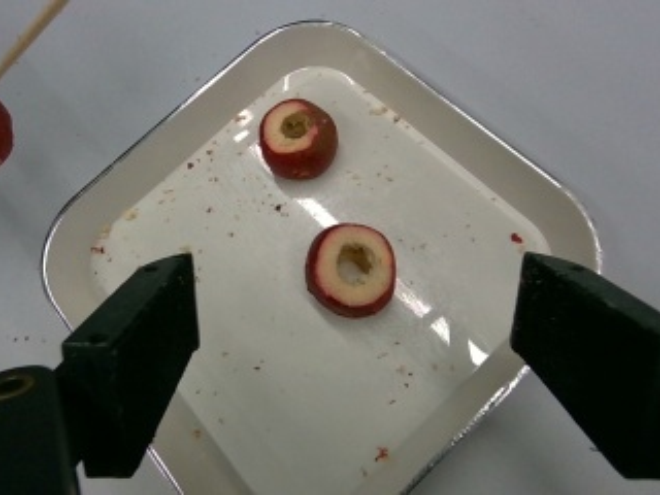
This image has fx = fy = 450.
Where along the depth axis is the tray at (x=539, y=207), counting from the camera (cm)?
Its depth is about 15.1 cm.
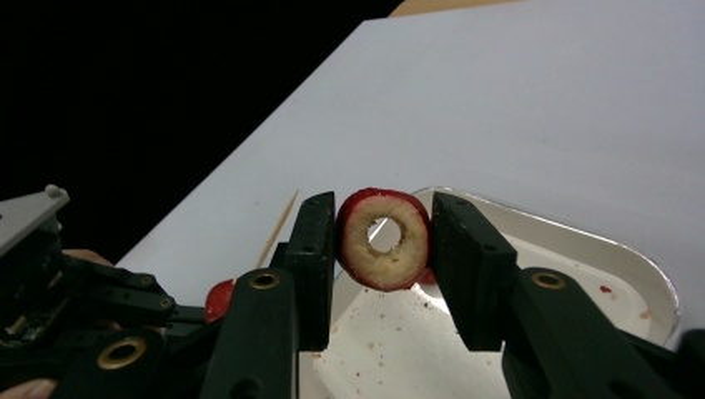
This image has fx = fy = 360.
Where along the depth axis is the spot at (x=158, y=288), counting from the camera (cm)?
Its depth is about 21.8 cm.
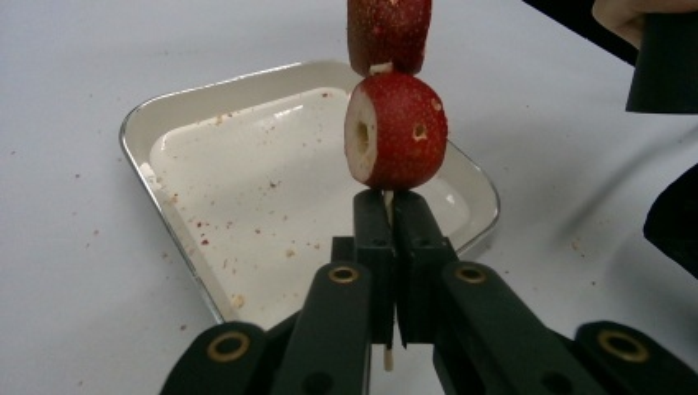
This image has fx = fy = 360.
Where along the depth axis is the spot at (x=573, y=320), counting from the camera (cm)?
Its depth is about 17.0 cm.
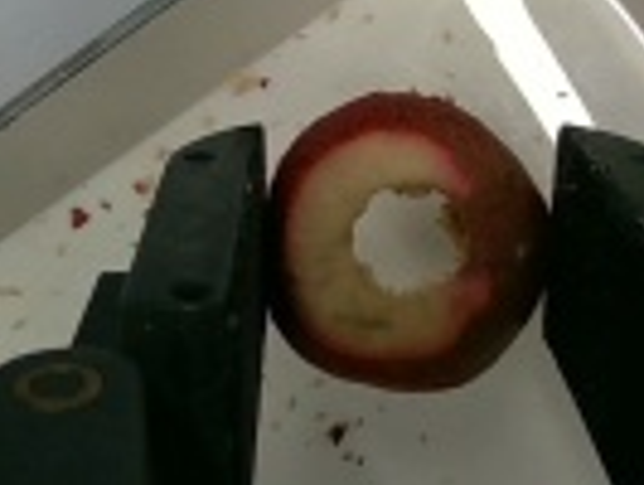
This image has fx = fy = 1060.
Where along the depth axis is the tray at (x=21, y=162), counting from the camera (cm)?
Its depth is about 13.2 cm.
